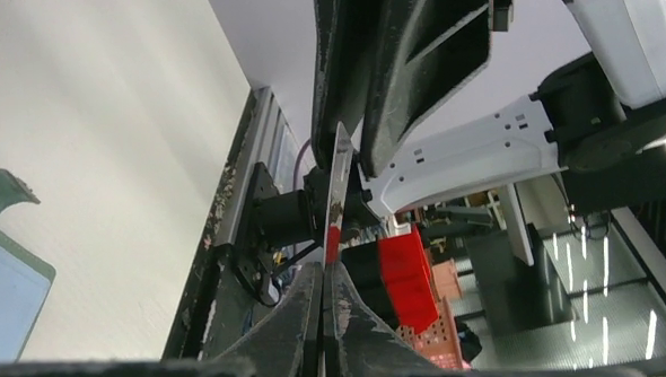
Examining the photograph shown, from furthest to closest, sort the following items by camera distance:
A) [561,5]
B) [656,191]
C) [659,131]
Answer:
[656,191] > [561,5] > [659,131]

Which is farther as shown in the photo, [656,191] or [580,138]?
[656,191]

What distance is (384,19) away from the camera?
0.153m

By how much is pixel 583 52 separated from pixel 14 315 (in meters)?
0.783

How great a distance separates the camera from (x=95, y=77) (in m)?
0.370

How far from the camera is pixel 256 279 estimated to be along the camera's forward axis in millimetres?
521

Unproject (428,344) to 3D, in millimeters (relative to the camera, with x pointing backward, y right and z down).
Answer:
(-1302, 257, 422)

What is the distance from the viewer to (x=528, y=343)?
424.5 centimetres

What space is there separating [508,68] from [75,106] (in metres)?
0.631

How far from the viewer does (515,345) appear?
14.022ft

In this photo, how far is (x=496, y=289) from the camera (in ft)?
15.008

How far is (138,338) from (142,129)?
175 mm

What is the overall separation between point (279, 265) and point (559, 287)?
444.3cm

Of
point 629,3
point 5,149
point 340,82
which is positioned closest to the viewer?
point 340,82

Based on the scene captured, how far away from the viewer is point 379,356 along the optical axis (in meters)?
0.075

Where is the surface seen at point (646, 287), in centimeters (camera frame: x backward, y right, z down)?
(-410.3, 266.3, 84.0)

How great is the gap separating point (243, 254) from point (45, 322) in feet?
0.835

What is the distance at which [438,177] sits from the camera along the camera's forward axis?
49.9 cm

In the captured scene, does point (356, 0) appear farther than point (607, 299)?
No

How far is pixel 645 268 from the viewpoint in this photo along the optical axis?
164.44 inches

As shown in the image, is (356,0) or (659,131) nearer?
(356,0)

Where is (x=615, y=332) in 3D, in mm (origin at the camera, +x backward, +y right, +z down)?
(-4046, 2378, 1211)

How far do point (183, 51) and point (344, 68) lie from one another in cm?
42.4
